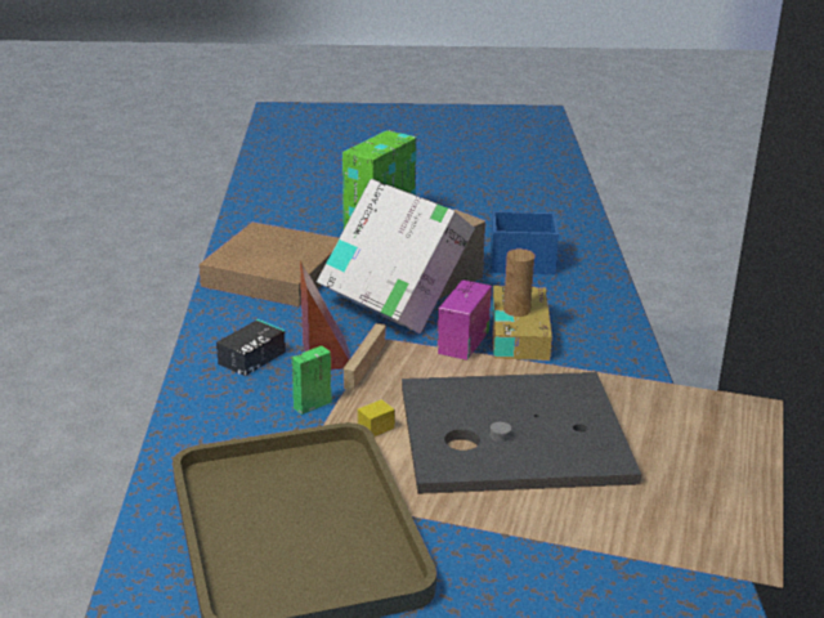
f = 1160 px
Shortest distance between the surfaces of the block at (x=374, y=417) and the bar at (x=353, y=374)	2.2 inches
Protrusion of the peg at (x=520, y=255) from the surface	2.6 inches
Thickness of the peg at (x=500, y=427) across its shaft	0.7 inches
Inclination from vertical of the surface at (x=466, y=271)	0 deg
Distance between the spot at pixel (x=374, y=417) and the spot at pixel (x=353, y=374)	3.3 inches
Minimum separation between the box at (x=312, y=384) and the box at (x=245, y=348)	3.0 inches
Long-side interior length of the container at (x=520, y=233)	2.7 inches
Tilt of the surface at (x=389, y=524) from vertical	90 deg
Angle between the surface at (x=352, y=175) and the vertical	0 deg
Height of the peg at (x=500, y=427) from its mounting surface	0.4 inches
